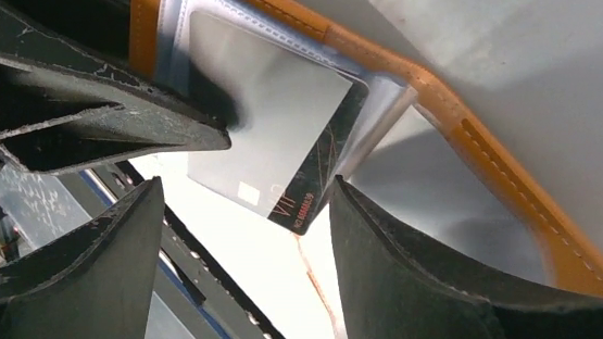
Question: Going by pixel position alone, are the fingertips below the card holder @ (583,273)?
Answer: No.

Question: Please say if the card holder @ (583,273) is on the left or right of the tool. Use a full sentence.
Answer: To line up with the card holder @ (583,273), the gripper must shift right.

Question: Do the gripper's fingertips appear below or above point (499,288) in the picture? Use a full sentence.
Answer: In the picture, the gripper's fingertips are above point (499,288).

